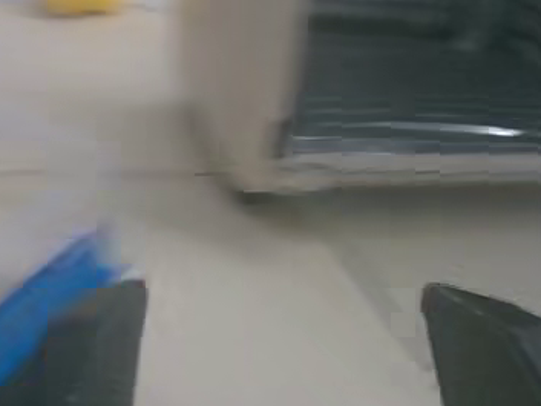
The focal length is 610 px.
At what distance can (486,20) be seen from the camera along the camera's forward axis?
49.8cm

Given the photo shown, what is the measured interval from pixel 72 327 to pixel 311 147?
0.747ft

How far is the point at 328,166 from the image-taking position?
0.29 meters

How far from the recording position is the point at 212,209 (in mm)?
290

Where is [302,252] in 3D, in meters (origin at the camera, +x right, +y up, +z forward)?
(0.014, -0.022, 0.273)

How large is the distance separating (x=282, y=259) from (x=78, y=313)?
0.19 m

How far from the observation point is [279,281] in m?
0.25

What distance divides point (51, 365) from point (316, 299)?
0.19 meters

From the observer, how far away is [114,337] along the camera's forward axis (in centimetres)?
8.0

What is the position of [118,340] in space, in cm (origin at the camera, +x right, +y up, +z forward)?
(-2.1, -1.9, 8.2)

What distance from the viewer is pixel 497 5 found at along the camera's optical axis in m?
0.49

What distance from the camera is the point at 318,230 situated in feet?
0.94

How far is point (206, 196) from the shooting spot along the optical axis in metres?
0.30

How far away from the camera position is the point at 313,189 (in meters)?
0.30

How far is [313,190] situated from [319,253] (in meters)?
0.05

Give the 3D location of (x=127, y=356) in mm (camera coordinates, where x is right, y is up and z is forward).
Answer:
(-21, -23, 86)
